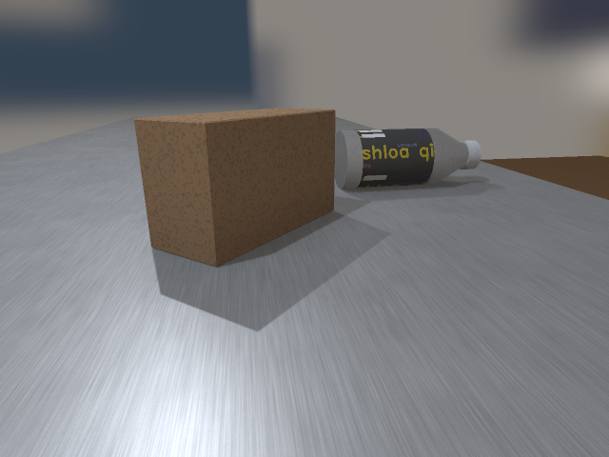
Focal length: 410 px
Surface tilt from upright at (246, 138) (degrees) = 0
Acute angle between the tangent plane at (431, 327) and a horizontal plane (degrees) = 0
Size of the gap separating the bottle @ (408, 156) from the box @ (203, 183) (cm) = 5.4
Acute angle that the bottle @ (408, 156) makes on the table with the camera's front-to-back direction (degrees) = 80
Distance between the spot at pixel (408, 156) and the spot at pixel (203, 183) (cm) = 23.6
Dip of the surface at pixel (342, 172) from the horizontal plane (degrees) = 89
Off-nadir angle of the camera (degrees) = 71
